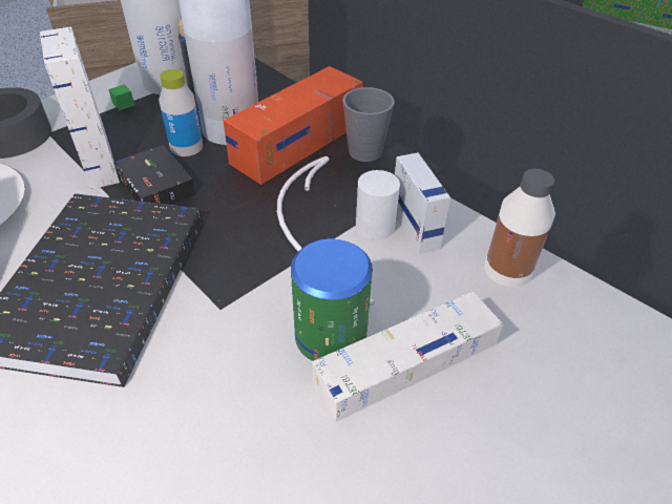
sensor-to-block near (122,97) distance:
87.7 centimeters
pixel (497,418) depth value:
53.0 centimeters
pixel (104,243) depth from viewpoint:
65.0 centimeters
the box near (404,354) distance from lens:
53.6 centimeters
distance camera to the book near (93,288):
60.2 centimeters
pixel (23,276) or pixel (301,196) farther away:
pixel (301,196)
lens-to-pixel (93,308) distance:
58.4 centimeters
